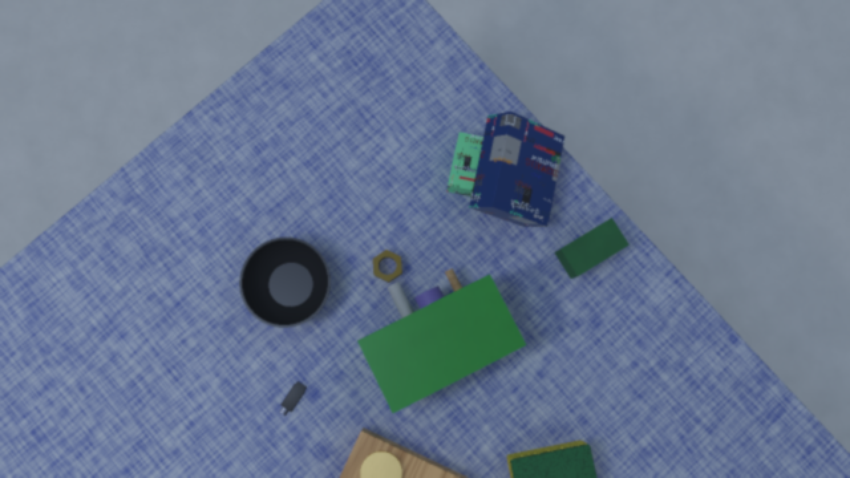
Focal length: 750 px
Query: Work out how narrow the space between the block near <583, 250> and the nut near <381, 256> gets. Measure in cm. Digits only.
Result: 18
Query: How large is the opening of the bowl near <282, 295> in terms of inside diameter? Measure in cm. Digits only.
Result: 9
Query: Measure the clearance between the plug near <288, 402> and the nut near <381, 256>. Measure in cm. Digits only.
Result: 14
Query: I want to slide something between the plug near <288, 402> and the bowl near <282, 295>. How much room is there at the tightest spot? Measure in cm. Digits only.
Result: 7
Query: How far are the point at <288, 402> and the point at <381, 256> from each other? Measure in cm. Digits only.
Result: 19
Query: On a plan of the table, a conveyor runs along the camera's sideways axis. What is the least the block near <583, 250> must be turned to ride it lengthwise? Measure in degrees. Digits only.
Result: 31
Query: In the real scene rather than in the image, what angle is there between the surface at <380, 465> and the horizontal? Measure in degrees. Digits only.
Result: 0
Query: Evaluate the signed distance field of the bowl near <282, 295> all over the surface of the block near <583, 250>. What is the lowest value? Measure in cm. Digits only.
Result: 25
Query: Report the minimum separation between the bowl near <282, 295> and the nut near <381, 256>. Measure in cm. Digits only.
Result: 5
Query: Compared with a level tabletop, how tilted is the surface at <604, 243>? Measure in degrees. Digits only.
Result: 0
